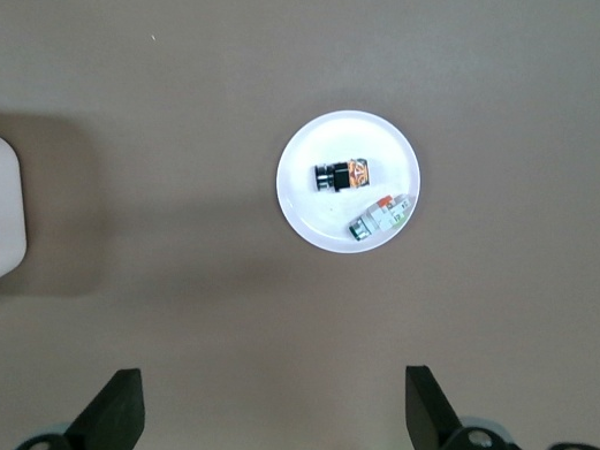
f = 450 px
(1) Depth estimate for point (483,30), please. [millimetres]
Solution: 544 millimetres
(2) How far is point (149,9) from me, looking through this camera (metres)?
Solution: 0.557 metres
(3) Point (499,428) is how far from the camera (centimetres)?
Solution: 65.8 centimetres
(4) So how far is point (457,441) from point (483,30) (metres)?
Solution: 0.561 metres
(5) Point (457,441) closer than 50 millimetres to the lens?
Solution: No
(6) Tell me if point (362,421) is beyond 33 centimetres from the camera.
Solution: Yes
